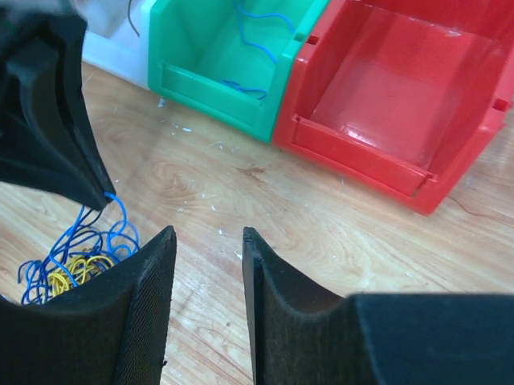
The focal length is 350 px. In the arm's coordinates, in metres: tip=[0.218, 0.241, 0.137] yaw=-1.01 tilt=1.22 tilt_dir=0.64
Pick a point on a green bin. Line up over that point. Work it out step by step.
Green bin: at (202, 59)
Spot straight below the gripper: (251, 270)
Gap right in the picture ≈ -0.040 m
Gap up in the picture ≈ 0.198 m
Picture right, in the arm's axes = (cos(yaw), sin(yaw)) = (cos(-1.01), sin(-1.01)) = (0.532, -0.847)
Picture up, in the arm's axes = (-sin(yaw), cos(yaw)) = (0.847, 0.532)
Move = gap right × picture right + gap up × picture up = -0.040 × (0.532, -0.847) + 0.198 × (0.847, 0.532) = (0.146, 0.139) m
Target = tip + move = (0.218, 0.241) + (0.146, 0.139) = (0.364, 0.380) m
Length of the move = √(0.146² + 0.139²) = 0.202 m
Lined up to begin with (within 0.02 m)? 0.202 ≥ 0.02, so no
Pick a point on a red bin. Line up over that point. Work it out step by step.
Red bin: at (410, 64)
Spot straight below the gripper: (251, 270)
Gap right in the picture ≈ 0.140 m
Gap up in the picture ≈ 0.163 m
Picture right, in the arm's axes = (cos(yaw), sin(yaw)) = (cos(-1.01), sin(-1.01)) = (0.532, -0.847)
Picture up, in the arm's axes = (-sin(yaw), cos(yaw)) = (0.847, 0.532)
Move = gap right × picture right + gap up × picture up = 0.140 × (0.532, -0.847) + 0.163 × (0.847, 0.532) = (0.213, -0.032) m
Target = tip + move = (0.218, 0.241) + (0.213, -0.032) = (0.431, 0.209) m
Length of the move = √(0.213² + (-0.032)²) = 0.215 m
Lined up to begin with (within 0.02 m)? 0.215 ≥ 0.02, so no
